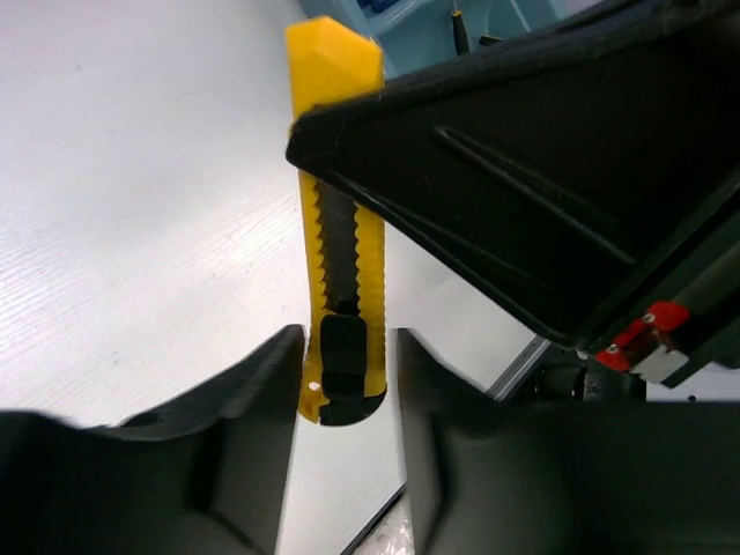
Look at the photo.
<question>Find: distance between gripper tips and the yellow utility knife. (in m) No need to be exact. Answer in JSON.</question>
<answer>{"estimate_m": 0.08}</answer>
